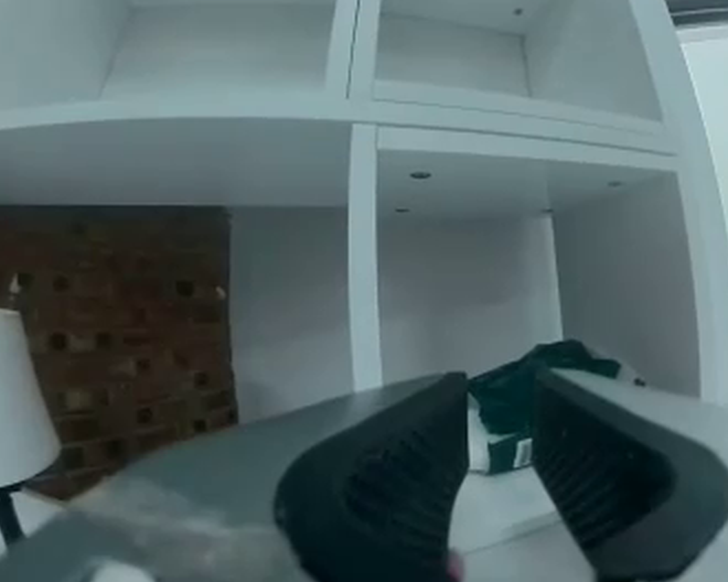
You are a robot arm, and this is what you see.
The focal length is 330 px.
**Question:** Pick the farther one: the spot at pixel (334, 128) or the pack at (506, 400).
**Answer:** The pack at (506, 400).

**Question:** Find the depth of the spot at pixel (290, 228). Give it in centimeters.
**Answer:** 79.0 cm.

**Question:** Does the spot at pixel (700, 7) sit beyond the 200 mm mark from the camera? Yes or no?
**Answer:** Yes.

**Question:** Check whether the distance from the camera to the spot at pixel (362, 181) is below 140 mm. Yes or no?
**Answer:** No.

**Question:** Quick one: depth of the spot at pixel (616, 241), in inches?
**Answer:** 10.9 in.

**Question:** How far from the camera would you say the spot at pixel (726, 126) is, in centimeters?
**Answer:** 47.6 cm.

